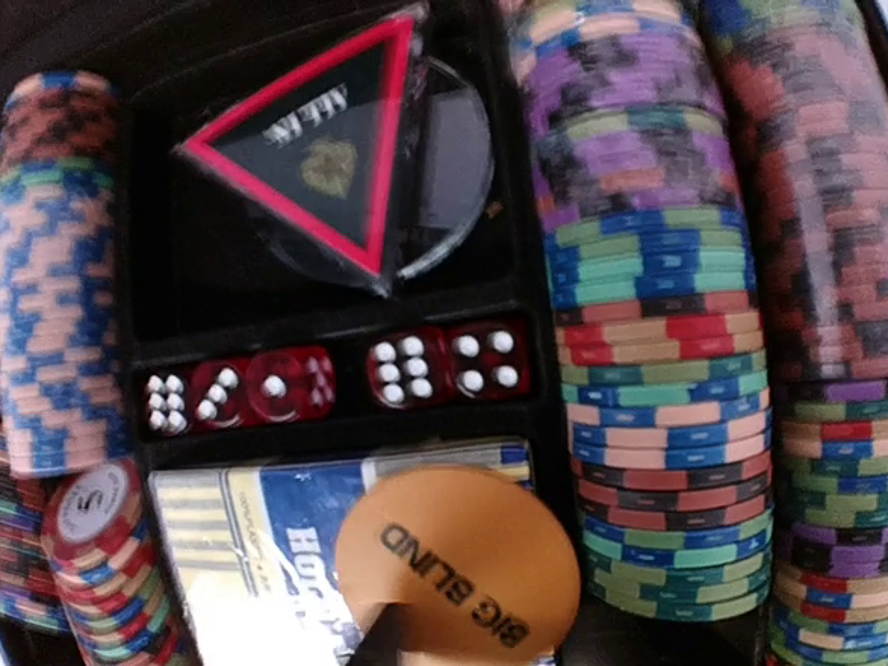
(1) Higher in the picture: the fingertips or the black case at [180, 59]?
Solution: the black case at [180, 59]
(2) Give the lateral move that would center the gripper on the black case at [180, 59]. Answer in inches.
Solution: 3.1 to the left
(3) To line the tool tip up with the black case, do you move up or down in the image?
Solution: up
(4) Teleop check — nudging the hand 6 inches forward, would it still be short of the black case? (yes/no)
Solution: no
